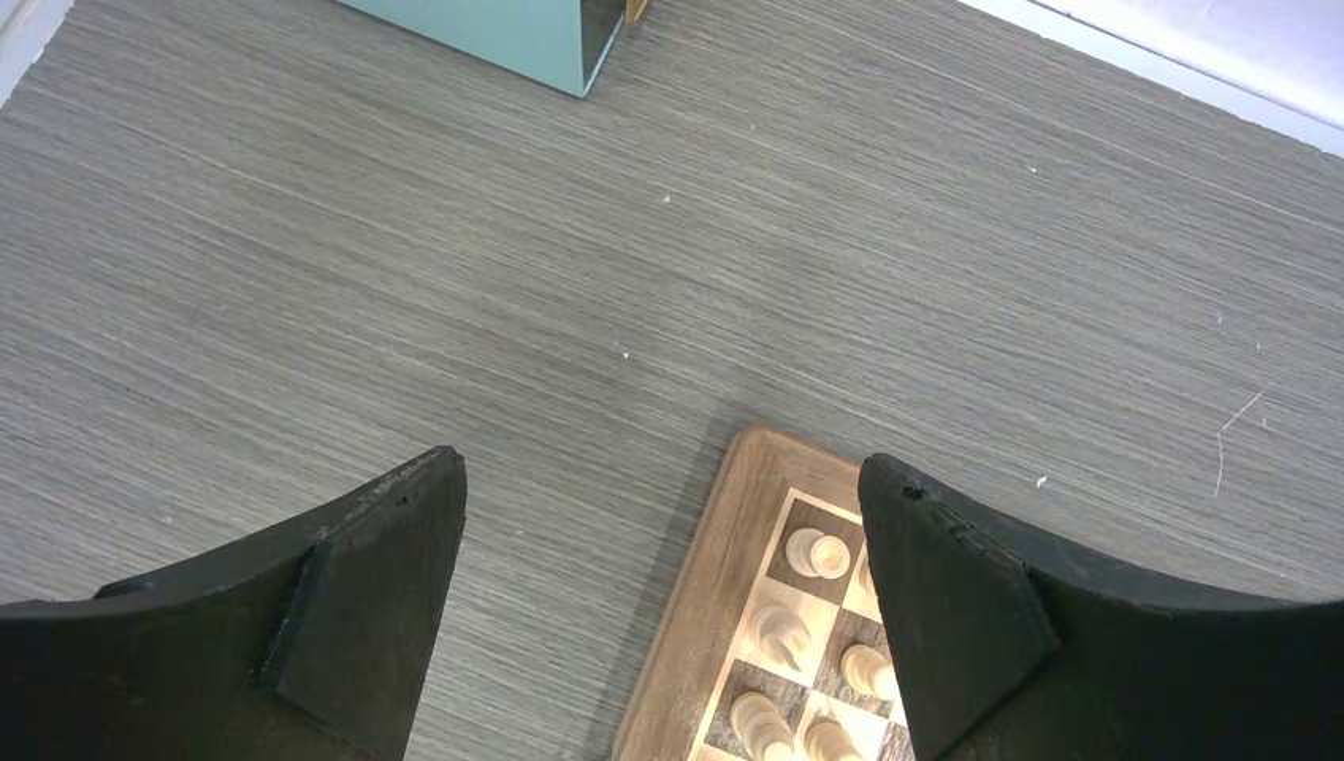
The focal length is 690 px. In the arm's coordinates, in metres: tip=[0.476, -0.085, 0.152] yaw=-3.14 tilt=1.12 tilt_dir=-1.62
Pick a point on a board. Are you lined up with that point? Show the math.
Board: pixel (786, 487)
Where the gripper would land, going straight down: (629, 507)
Offset right in the image ≈ 0.057 m
Offset up in the image ≈ 0.006 m
Image right, in the arm's axes = (cos(yaw), sin(yaw)) = (cos(-3.14), sin(-3.14)) = (-1.000, -0.002)
Image up, in the arm's axes = (-sin(yaw), cos(yaw)) = (0.002, -1.000)
Move = offset right × image right + offset up × image up = 0.057 × (-1.000, -0.002) + 0.006 × (0.002, -1.000) = (-0.057, -0.006) m
New position = tip + move = (0.476, -0.085) + (-0.057, -0.006) = (0.419, -0.091) m
Length of the move = √((-0.057)² + (-0.006)²) = 0.057 m
Lined up (within 0.02 m)? 0.057 ≥ 0.02, so no
